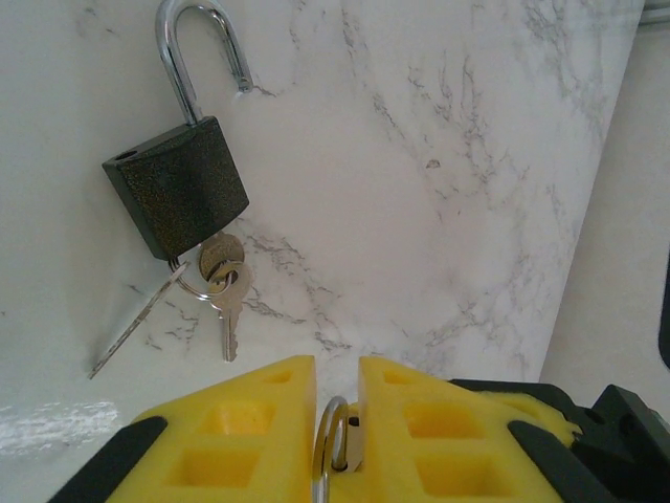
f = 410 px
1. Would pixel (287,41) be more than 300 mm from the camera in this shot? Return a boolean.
False
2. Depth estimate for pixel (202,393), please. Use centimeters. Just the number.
7.4
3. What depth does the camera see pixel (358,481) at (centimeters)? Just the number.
9.7
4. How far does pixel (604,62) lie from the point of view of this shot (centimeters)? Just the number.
45.0
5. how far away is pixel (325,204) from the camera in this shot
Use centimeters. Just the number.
16.5
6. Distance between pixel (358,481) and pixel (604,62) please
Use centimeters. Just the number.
53.0
